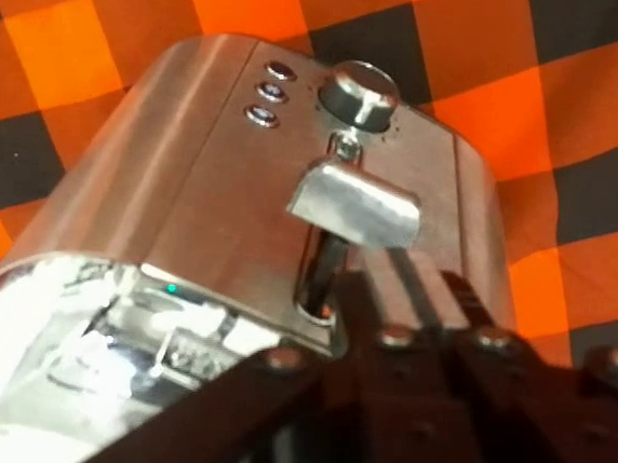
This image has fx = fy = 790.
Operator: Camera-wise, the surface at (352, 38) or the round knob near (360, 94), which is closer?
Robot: The surface at (352, 38) and the round knob near (360, 94) differ in depth, and the closer of them is the round knob near (360, 94).
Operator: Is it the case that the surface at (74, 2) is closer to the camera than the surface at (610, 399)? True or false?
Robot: False
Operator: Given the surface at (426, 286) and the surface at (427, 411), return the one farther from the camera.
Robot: Between the surface at (427, 411) and the surface at (426, 286), the one that lies farther from the camera is the surface at (426, 286).
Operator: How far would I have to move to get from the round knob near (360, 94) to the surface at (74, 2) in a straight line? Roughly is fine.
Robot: The distance of the round knob near (360, 94) from the surface at (74, 2) is about 6 in.
